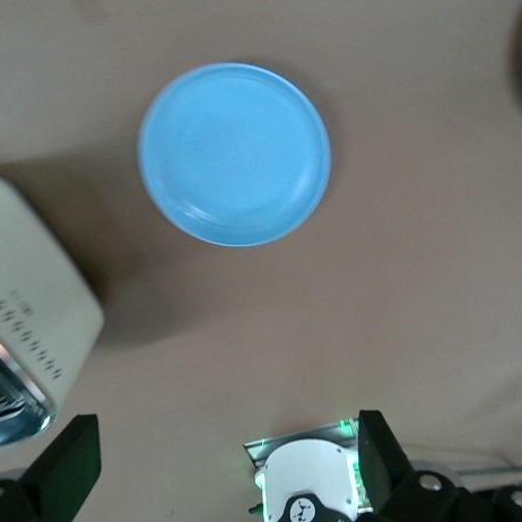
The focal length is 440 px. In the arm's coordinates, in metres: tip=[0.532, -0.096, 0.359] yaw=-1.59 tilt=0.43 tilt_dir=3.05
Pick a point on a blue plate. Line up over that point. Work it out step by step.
Blue plate: pixel (235, 144)
Going straight down, the gripper lands at: (259, 151)
Gap right in the picture: about -0.025 m
Gap up in the picture: about 0.009 m
Picture right, in the arm's axes = (cos(yaw), sin(yaw)) = (cos(-1.59), sin(-1.59)) = (-0.019, -1.000)
Picture up, in the arm's axes = (-sin(yaw), cos(yaw)) = (1.000, -0.019)
Move = gap right * picture right + gap up * picture up = -0.025 * (-0.019, -1.000) + 0.009 * (1.000, -0.019) = (0.009, 0.025) m
Target = tip + move = (0.532, -0.096) + (0.009, 0.025) = (0.541, -0.071) m
Distance to move = sqrt(0.009^2 + 0.025^2) = 0.027 m
Already lined up (within 0.02 m)? 0.027 >= 0.02, so no
